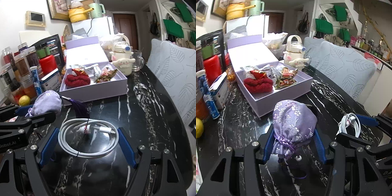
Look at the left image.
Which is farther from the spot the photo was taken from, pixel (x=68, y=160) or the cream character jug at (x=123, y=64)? cream character jug at (x=123, y=64)
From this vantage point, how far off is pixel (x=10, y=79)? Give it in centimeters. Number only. 25.9
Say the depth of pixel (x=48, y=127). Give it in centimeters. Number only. 23.2
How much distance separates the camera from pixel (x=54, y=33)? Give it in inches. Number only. 27.7
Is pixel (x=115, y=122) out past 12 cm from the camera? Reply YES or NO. YES.
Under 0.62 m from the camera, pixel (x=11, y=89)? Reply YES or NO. YES.
